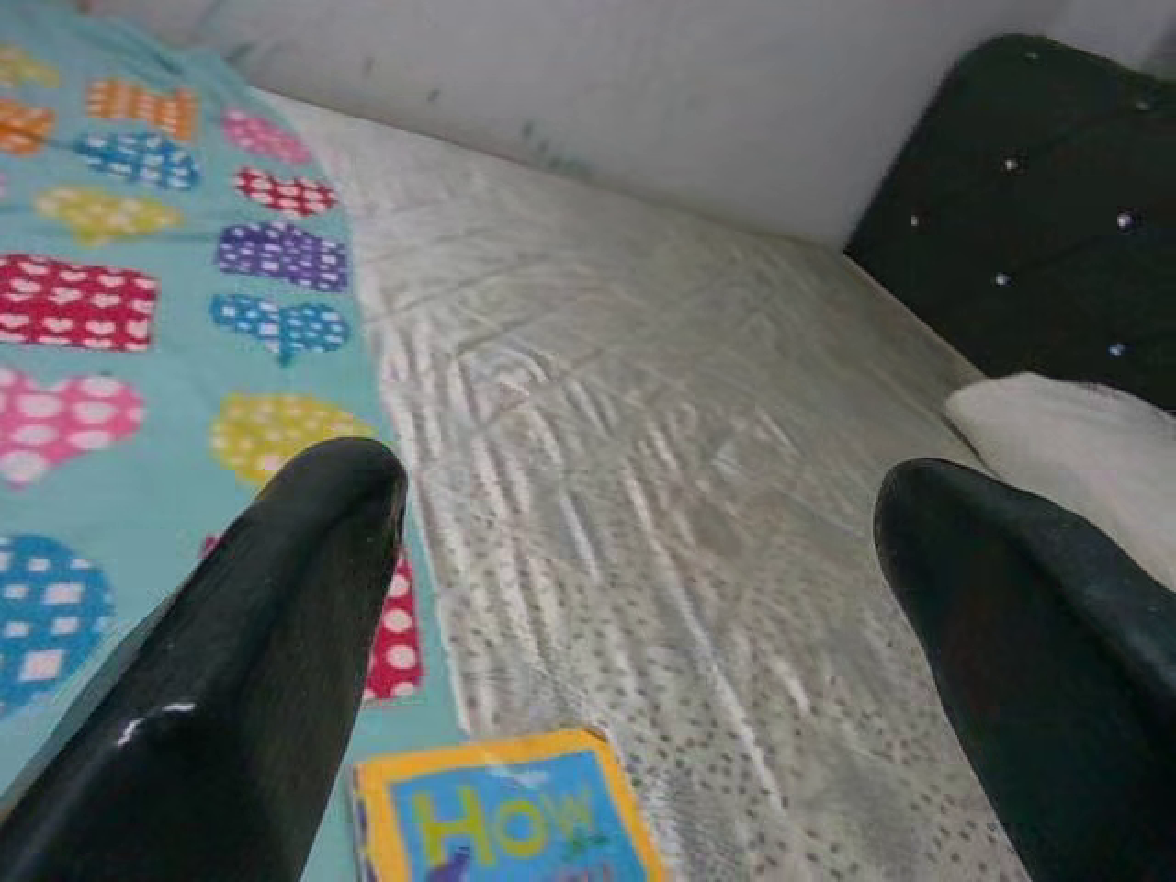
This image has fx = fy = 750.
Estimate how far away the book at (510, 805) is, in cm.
44.8
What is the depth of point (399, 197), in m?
1.081
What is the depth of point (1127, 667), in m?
0.060
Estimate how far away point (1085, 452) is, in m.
1.031
